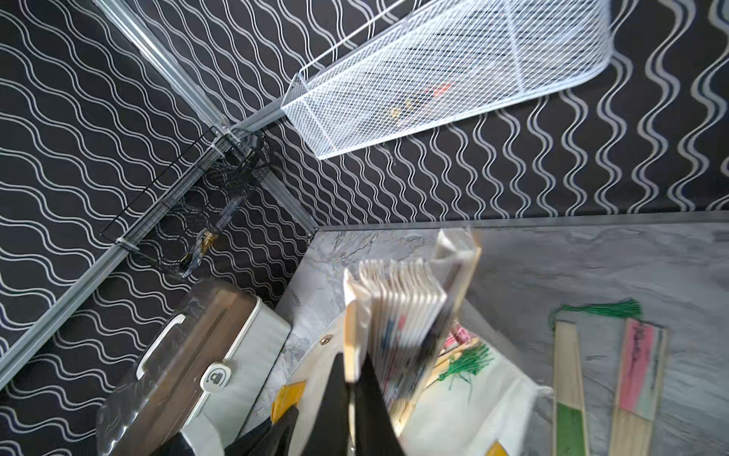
Question: How far is point x=257, y=90 from me, looking through this camera, in cm? Roughly is fine.
Answer: Depth: 60 cm.

Question: Find the distance between point x=73, y=425 and point x=519, y=48. In cm, please. Roughly is fine.
Answer: Just about 92 cm.

Question: what depth is point x=73, y=425 at
In cm, please. Roughly is fine.
Answer: Around 50 cm.

Question: Can you tell if point x=447, y=199 is closer to the camera than point x=641, y=271?
Answer: no

Question: I'm wondering how far point x=257, y=90 is from point x=447, y=199. In cm, please. Roughly is fine.
Answer: Straight line: 51 cm.

